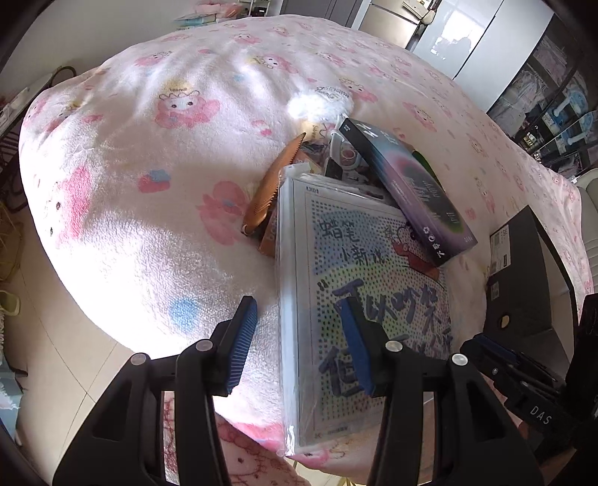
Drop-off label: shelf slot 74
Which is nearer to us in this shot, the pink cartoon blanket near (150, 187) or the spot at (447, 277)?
the pink cartoon blanket near (150, 187)

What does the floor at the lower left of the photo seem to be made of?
It seems to be made of pale tiles.

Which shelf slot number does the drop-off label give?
Slot 74

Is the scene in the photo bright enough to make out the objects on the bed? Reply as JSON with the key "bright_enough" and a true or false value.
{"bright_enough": true}

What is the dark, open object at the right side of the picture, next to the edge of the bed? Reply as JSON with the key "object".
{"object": "box"}

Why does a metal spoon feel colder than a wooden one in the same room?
Metal conducts heat away from your hand faster than wood does.

